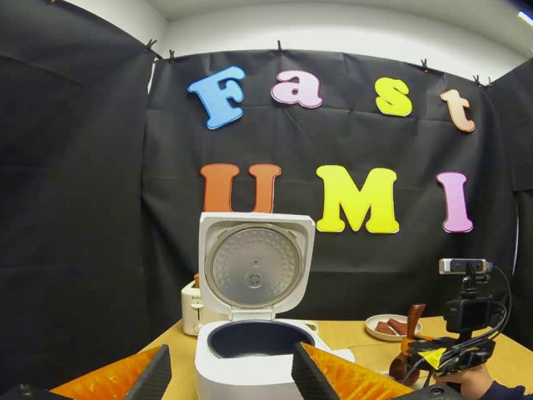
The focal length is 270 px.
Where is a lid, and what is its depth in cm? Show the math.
Pixel: (256, 244)
Edge pixels: (199, 265), (309, 265)
Size in the image = 309 - 199 = 110 px
Real size: about 21.6 cm
Depth = focal length * real size / size in the image = 270 * 21.6 / 110 = 53.0 cm
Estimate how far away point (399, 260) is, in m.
0.922
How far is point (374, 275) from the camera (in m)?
0.942
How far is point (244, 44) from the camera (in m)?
1.029
